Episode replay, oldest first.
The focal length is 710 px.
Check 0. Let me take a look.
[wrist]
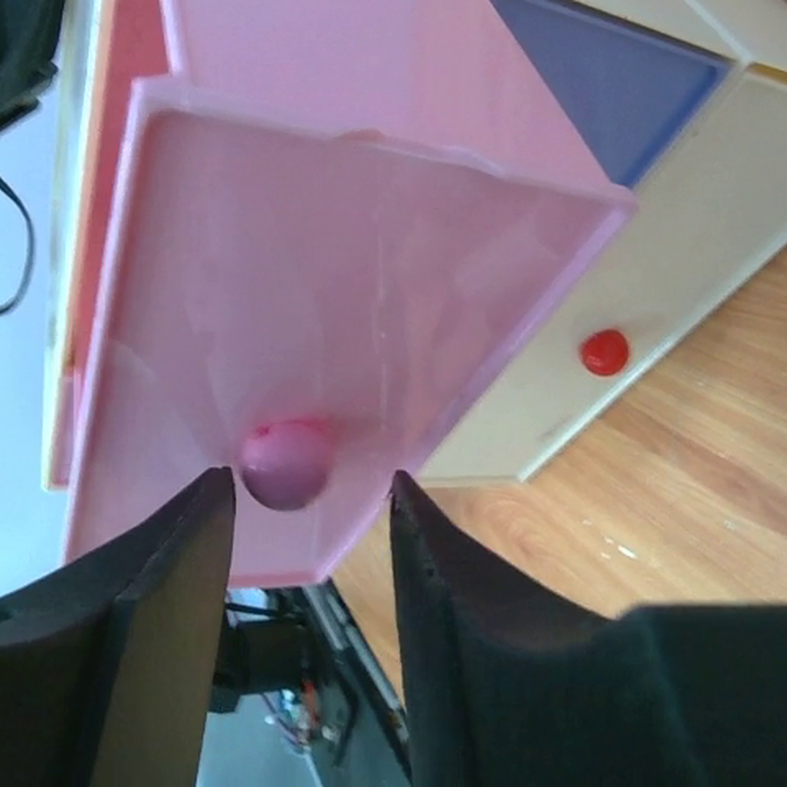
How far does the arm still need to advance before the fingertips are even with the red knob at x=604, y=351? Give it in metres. Roughly 0.11 meters
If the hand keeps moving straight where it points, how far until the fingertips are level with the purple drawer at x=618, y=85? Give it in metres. Roughly 0.10 meters
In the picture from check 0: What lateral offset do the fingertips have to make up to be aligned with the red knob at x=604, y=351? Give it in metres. 0.11 meters to the right
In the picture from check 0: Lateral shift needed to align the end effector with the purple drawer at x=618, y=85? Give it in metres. 0.08 meters to the right
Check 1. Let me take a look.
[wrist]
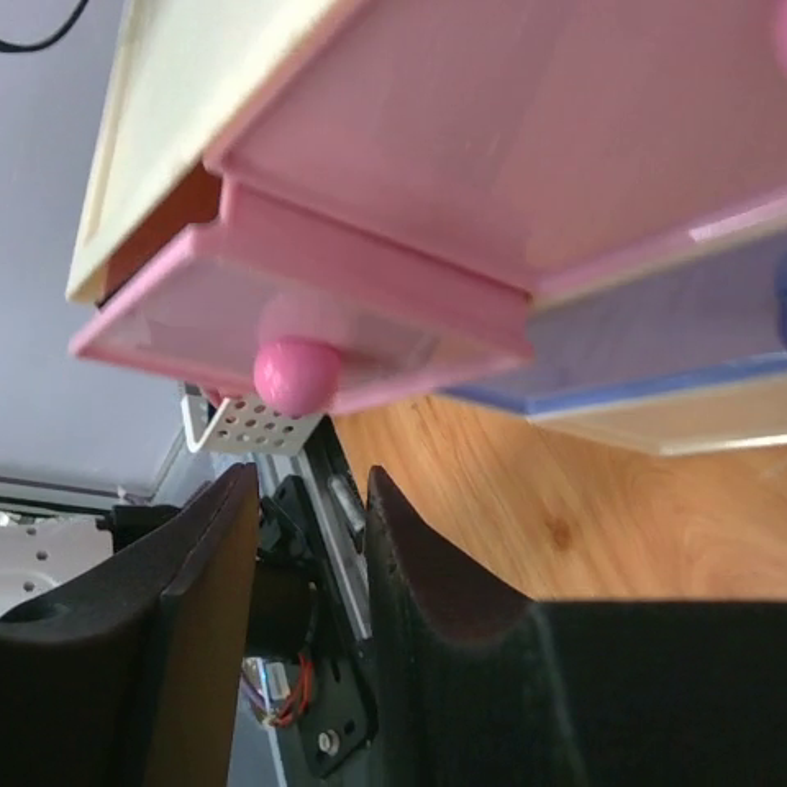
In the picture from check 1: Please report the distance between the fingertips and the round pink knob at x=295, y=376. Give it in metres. Roughly 0.02 meters
